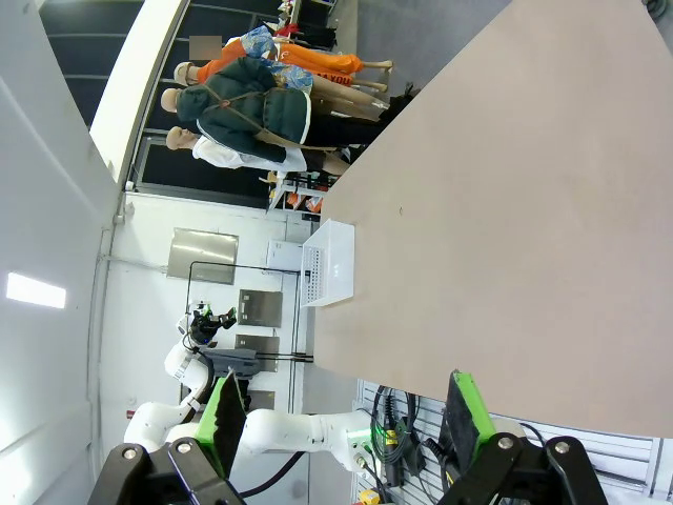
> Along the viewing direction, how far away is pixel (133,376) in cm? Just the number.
377
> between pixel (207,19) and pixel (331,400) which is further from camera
pixel (207,19)
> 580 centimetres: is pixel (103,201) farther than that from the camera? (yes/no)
No
